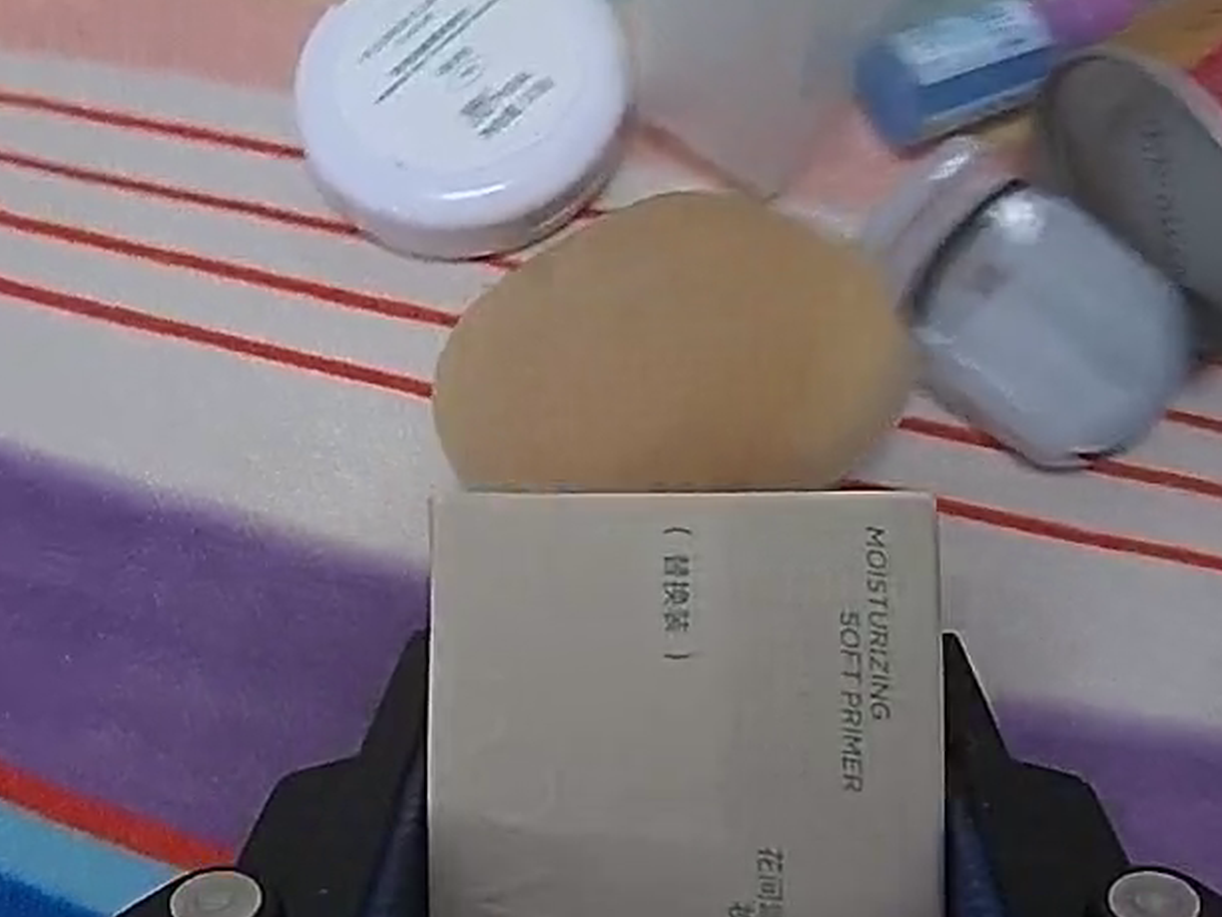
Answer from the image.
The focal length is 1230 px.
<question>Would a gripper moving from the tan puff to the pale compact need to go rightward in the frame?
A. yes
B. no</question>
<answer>A</answer>
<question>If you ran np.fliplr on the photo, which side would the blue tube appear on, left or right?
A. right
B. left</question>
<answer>B</answer>
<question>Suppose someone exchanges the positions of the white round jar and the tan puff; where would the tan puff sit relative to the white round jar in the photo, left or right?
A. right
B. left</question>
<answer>B</answer>
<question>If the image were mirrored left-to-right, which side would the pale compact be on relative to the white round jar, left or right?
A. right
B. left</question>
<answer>B</answer>
